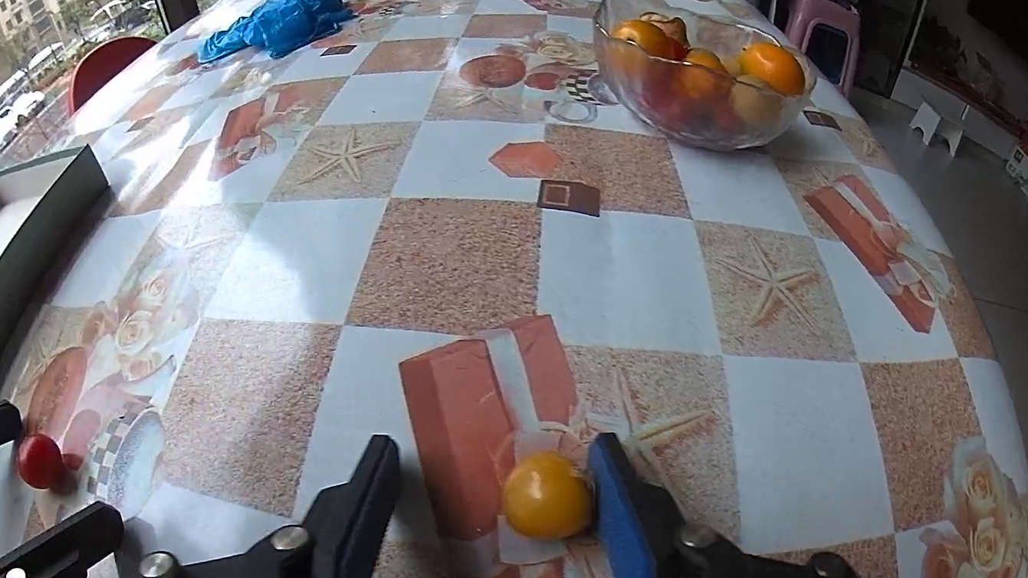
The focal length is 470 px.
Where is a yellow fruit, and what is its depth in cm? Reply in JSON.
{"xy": [547, 494], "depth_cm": 10.3}
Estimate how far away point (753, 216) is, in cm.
18.3
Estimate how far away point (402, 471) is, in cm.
12.6
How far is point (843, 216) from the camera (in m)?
0.183
